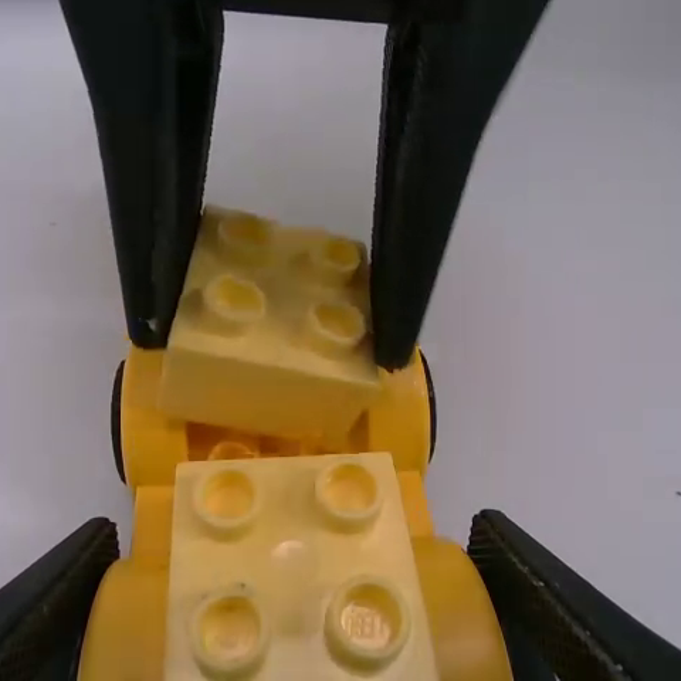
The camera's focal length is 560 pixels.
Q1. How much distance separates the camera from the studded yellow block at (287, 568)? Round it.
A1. 0.07 metres

